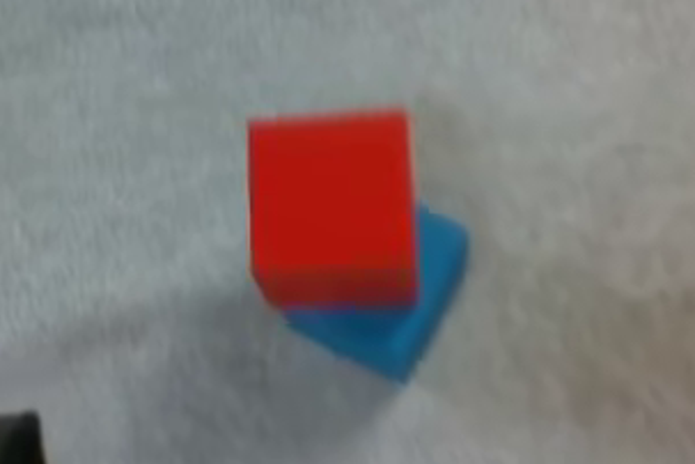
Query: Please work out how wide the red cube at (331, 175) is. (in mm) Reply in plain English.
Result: Just about 37 mm.
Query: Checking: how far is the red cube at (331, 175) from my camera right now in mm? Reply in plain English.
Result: Roughly 324 mm from the viewpoint.
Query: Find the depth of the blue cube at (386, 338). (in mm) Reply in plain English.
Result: Roughly 350 mm.
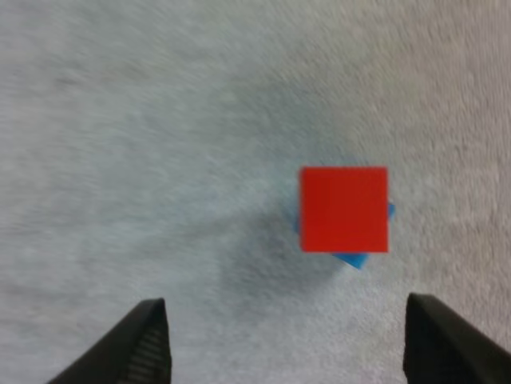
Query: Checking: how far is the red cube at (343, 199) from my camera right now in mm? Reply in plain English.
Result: Roughly 218 mm from the viewpoint.
